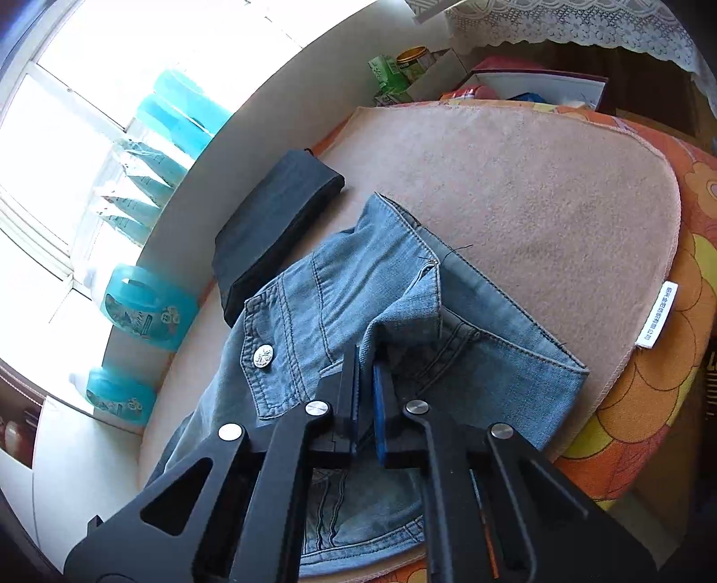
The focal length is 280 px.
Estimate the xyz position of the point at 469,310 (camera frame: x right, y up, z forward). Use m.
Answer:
(0.061, -0.016, 0.145)

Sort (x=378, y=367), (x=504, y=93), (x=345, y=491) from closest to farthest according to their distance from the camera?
1. (x=378, y=367)
2. (x=345, y=491)
3. (x=504, y=93)

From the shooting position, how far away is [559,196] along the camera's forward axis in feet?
0.483

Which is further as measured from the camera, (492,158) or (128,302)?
(128,302)

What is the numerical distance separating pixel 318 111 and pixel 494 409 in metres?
0.587

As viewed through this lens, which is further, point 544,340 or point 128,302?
point 128,302

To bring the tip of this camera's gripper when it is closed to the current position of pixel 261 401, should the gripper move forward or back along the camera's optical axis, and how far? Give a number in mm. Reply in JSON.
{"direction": "forward", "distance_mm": 38}

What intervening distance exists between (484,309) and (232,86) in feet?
2.161

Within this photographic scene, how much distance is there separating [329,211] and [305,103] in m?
0.322

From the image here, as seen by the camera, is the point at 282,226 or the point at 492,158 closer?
the point at 492,158

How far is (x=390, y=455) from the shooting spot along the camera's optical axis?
2.47 inches

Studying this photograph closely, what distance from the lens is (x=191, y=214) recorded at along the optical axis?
47.6 centimetres

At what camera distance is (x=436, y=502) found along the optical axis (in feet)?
0.140

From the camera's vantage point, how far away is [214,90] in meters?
0.447

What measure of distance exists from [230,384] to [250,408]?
0.025 m

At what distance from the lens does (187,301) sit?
0.519m

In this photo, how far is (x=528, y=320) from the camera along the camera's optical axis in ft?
0.391

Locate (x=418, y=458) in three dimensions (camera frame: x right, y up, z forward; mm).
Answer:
(16, -48, 63)

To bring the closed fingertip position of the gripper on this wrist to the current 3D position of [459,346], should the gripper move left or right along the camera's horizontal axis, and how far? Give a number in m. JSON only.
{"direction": "right", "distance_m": 0.050}

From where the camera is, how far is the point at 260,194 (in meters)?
0.424

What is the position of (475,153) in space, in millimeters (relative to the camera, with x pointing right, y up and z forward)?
(107, 118, 220)

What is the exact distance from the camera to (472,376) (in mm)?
123

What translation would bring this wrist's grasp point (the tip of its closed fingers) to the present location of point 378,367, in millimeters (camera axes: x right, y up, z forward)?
(6, 3, -26)

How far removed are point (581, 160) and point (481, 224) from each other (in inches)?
4.02

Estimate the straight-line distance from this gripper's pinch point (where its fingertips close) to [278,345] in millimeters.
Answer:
89

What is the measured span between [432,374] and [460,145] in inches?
8.61

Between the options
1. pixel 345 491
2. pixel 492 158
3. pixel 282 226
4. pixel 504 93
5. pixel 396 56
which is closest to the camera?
pixel 345 491
